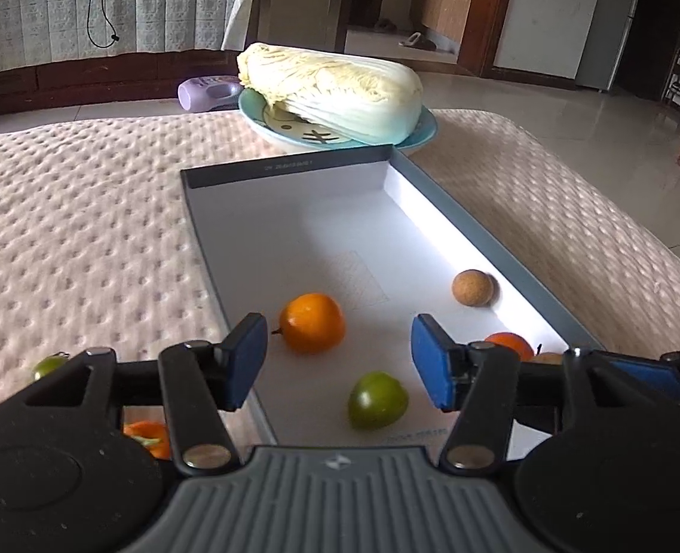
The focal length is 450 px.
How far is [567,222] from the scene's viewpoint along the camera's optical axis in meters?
0.379

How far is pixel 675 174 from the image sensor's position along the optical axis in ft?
6.309

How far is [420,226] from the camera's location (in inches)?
13.07

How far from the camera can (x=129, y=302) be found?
0.246 metres

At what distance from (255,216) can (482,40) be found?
250.5 centimetres

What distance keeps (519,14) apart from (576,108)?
70.9 centimetres

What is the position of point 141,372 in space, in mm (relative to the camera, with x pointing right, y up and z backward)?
(-45, -23, -94)

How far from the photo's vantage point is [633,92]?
3.056 meters

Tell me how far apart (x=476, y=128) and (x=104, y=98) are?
57.25 inches

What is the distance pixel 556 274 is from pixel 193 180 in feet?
0.908

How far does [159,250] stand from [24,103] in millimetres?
1612

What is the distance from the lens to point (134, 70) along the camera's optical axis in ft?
4.524

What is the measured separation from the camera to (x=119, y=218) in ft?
0.978

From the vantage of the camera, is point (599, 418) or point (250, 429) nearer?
point (599, 418)

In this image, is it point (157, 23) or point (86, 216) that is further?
point (157, 23)

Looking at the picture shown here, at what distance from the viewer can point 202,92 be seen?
4.623ft

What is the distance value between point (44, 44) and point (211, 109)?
70.9 centimetres

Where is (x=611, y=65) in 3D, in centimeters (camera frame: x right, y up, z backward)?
(207.9, 152.7, -264.6)

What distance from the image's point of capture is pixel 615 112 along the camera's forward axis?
2543mm

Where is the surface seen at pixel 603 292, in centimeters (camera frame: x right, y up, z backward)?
(20.6, -1.8, -30.8)

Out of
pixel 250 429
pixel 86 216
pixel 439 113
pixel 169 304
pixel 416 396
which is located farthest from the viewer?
pixel 439 113

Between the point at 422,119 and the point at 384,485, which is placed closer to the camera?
the point at 384,485

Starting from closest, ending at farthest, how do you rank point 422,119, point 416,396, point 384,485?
1. point 384,485
2. point 416,396
3. point 422,119
